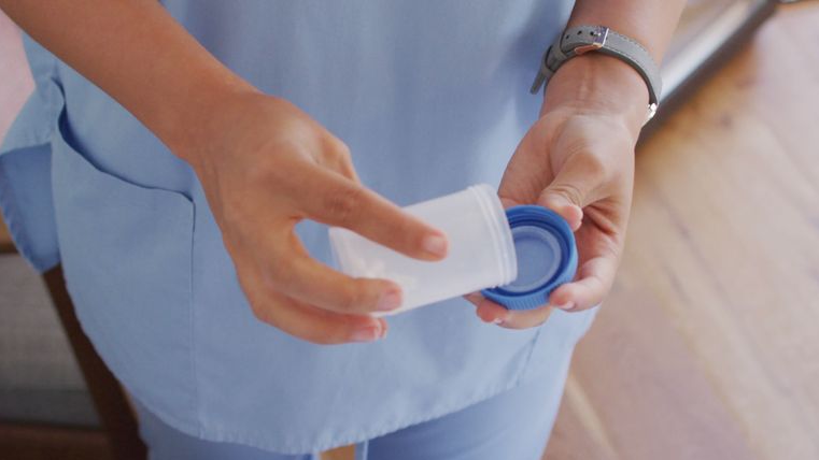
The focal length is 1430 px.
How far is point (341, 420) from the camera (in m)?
0.811
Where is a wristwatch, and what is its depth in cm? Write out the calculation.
Location: (601, 45)
Opposite edges: (549, 46), (660, 71)
Size in pixels = sqrt((660 - 549)^2 + (71 - 46)^2) = 114 px
Actual size ≈ 5.8 cm
Distance from the camera = focal length * actual size / size in pixels = 1430 * 5.8 / 114 = 72.8 cm
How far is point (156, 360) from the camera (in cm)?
80.1
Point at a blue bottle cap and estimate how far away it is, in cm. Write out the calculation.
Location: (536, 258)
Opposite edges: (521, 310), (550, 209)
Size in pixels = sqrt((550 - 521)^2 + (310 - 209)^2) = 105 px
Actual size ≈ 4.9 cm
Distance from the camera = focal length * actual size / size in pixels = 1430 * 4.9 / 105 = 66.7 cm
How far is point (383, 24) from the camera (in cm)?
69.1
